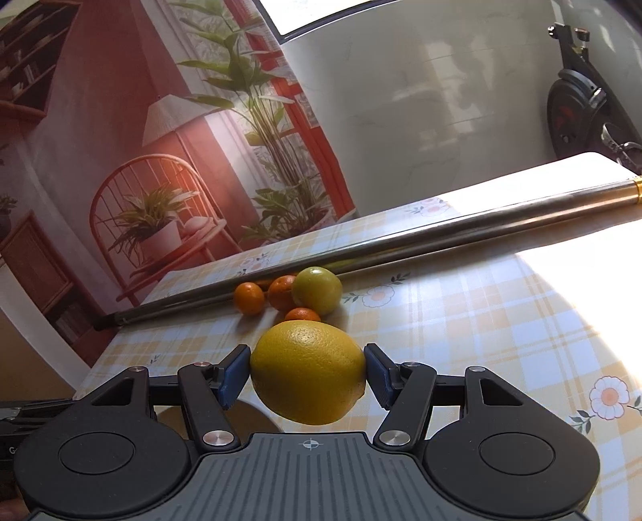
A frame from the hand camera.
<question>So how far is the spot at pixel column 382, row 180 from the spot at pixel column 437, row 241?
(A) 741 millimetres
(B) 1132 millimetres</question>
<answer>B</answer>
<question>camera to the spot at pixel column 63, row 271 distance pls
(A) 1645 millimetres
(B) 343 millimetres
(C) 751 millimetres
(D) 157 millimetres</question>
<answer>C</answer>
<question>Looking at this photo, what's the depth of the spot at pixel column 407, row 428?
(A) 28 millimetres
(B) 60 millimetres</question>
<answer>B</answer>
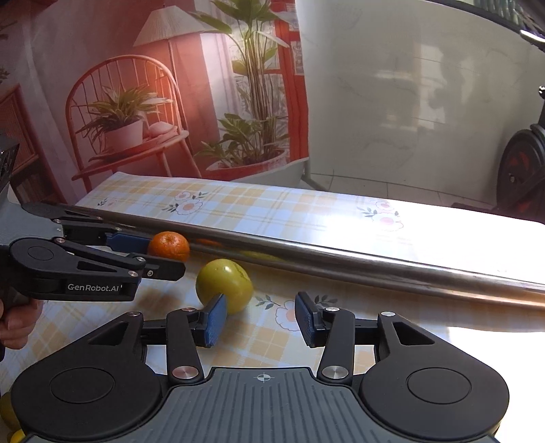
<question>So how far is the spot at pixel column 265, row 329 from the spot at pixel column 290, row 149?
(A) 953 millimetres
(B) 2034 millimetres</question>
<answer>A</answer>
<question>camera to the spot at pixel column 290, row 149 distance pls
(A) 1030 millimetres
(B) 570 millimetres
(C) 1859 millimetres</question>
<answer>A</answer>
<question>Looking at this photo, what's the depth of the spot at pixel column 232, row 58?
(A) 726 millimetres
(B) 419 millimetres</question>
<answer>A</answer>
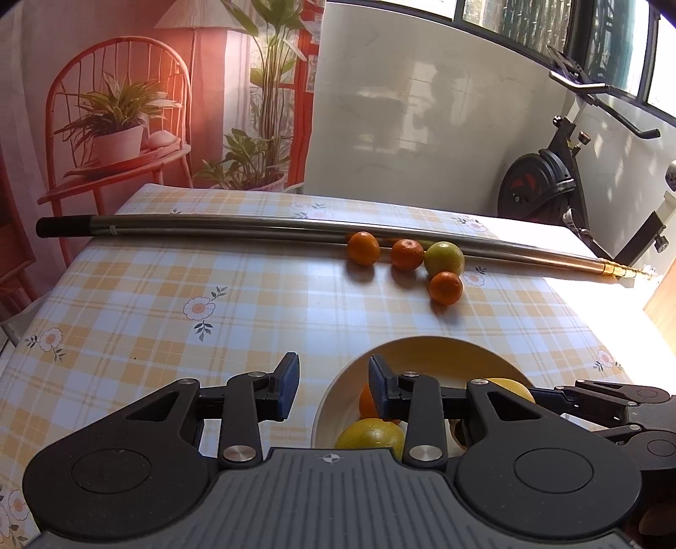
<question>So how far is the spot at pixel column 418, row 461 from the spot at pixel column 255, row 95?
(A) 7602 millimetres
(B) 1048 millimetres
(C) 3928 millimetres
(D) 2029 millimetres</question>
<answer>B</answer>
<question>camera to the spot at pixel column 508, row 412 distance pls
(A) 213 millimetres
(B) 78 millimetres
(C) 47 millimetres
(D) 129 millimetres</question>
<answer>B</answer>
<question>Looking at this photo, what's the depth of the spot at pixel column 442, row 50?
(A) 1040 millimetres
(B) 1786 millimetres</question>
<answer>A</answer>
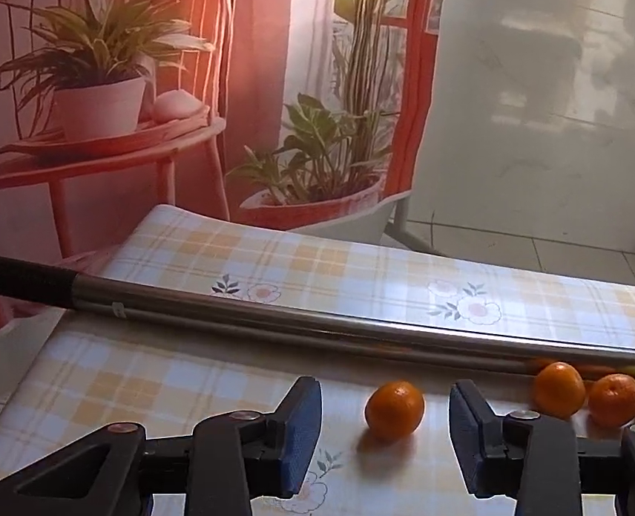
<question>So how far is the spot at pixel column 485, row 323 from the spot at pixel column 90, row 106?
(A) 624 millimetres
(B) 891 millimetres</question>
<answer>A</answer>
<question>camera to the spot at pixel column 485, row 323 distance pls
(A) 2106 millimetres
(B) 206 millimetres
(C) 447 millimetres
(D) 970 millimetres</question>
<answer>C</answer>
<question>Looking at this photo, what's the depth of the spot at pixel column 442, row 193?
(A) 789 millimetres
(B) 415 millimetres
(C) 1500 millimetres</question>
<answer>C</answer>
